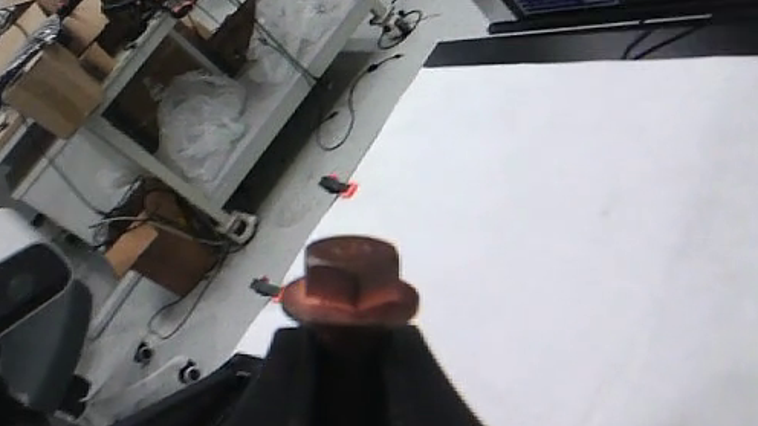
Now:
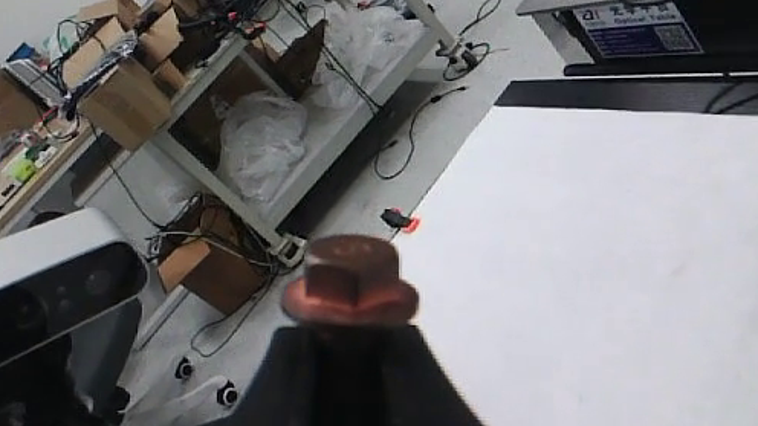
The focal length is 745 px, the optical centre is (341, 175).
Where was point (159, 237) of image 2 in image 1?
[104, 224]
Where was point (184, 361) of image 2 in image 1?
[142, 344]
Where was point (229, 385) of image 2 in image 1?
[191, 364]
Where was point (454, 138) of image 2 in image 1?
[392, 106]
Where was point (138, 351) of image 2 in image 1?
[94, 340]
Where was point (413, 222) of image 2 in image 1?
[351, 186]
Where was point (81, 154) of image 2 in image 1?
[13, 146]
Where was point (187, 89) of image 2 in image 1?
[117, 72]
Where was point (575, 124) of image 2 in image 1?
[501, 80]
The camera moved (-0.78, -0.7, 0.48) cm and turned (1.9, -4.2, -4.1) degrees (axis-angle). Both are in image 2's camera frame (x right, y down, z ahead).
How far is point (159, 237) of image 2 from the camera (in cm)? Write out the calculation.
Same point in image 1: (104, 224)
Lens distortion: small
Corrected for the turn = (104, 224) rotated by (-1.9, 4.2, 4.1) degrees = (159, 233)
Shift in y = 233 − 237 = -4 px, too small to triangulate
Depth ≈ 270.2 cm
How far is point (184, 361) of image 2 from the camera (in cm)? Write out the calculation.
Same point in image 1: (142, 344)
Lens distortion: small
Corrected for the turn = (142, 344) rotated by (-1.9, 4.2, 4.1) degrees = (186, 354)
Shift in y = 354 − 361 = -7 px, too small to triangulate
Depth ≈ 259.5 cm
